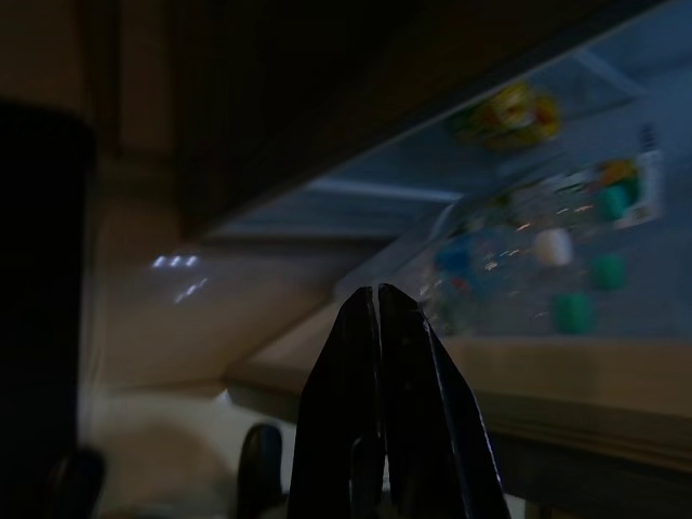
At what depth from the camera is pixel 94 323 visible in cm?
61.5

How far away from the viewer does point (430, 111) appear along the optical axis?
0.279 metres

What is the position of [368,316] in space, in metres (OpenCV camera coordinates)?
(0.004, 0.012, 0.092)

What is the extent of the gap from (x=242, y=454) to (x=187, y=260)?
326mm

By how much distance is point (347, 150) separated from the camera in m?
0.347

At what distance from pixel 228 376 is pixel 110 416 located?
0.561 feet

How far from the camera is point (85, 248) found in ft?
2.038

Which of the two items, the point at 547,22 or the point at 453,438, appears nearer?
the point at 453,438

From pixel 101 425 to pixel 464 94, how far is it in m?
0.627

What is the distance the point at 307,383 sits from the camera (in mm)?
83

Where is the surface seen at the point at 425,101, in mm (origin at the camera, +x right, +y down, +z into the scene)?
(48, -100, 280)

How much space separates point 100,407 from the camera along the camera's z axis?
1.993ft

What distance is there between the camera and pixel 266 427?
717 millimetres

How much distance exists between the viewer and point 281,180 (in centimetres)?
42.7

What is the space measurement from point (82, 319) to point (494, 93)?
60.1 centimetres

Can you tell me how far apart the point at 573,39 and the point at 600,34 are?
0.44 inches

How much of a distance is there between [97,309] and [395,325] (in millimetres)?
651

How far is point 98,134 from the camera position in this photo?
2.038 feet

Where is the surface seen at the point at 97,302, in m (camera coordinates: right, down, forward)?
(-0.357, 0.063, 0.621)
